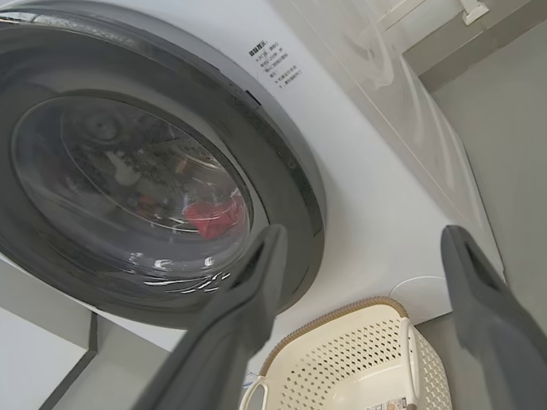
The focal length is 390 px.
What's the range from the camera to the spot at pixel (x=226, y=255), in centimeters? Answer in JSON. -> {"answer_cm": 61.6}
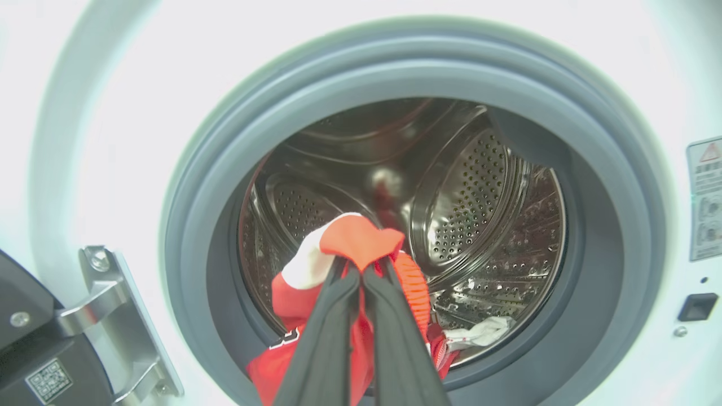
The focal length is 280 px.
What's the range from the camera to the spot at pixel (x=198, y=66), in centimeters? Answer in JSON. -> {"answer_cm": 13.9}
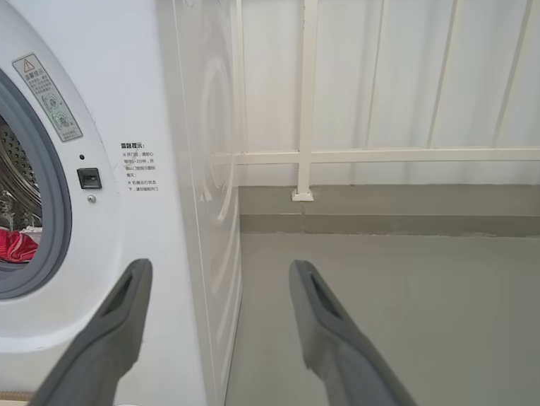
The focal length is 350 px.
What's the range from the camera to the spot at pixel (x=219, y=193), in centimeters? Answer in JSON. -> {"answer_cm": 53.4}
